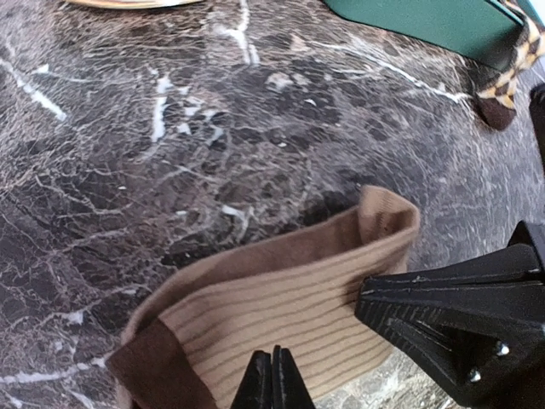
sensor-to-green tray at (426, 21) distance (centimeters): 17.9
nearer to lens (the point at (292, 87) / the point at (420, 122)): point at (292, 87)
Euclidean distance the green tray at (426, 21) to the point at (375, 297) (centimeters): 21.6
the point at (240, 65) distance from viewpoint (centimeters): 15.7
